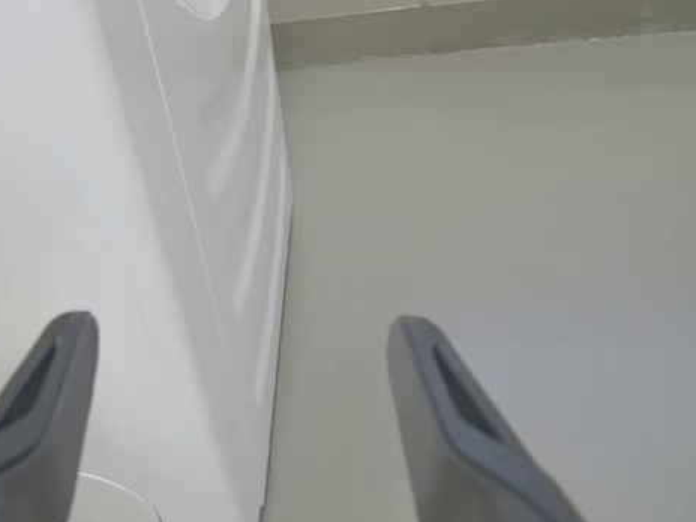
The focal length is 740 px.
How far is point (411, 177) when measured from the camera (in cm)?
79.2

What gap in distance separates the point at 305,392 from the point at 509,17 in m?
0.584

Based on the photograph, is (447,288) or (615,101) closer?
(447,288)

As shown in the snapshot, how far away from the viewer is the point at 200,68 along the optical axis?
36.5 centimetres

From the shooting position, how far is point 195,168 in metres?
0.354

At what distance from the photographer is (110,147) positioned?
0.875ft

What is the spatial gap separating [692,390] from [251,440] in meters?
0.326

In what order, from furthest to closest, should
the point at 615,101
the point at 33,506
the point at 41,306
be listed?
the point at 615,101 → the point at 41,306 → the point at 33,506

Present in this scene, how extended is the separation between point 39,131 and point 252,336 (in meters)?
0.264

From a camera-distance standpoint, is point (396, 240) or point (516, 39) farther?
point (516, 39)

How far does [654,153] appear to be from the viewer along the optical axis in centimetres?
78.4

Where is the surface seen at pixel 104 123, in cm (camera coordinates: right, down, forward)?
(-8.9, -5.1, 25.9)

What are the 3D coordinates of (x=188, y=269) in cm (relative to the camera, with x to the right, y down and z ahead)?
(-7.4, 0.4, 33.8)

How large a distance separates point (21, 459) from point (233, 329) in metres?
0.367

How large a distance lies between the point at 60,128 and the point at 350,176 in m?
0.560

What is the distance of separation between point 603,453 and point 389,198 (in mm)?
324

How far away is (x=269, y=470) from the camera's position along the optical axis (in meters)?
0.554

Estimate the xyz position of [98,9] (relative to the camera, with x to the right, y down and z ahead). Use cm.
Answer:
(-8.4, -8.6, 23.6)

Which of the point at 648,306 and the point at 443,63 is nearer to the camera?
the point at 648,306

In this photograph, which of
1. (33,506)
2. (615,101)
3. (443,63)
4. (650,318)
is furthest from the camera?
(443,63)

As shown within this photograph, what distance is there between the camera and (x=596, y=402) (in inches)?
22.81

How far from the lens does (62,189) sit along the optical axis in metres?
0.279

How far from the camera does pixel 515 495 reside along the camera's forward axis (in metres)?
0.080
